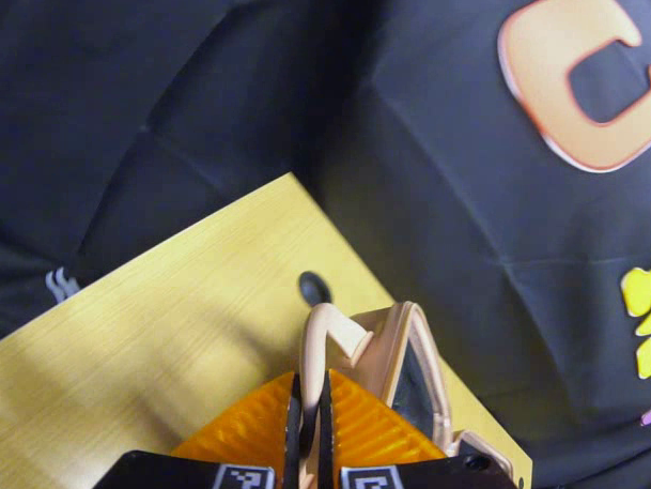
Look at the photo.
Query: Tell me the distance from the viewpoint to the surface at x=484, y=111.
Result: approximately 34.2 centimetres
Query: How far off is the surface at x=270, y=209 from whoever took this picture?
Result: approximately 37.6 centimetres
Query: depth of the surface at x=318, y=76
Result: approximately 37.4 centimetres
Query: distance the surface at x=165, y=15 and the surface at x=589, y=123
Result: approximately 53.2 centimetres
Query: the camera and the surface at x=541, y=227 less than 20 centimetres apart?
Result: no
Query: camera to the surface at x=165, y=15 distance pls
Result: approximately 26.6 centimetres
Query: From the camera, how far is the surface at x=67, y=240?
Result: approximately 50.6 centimetres
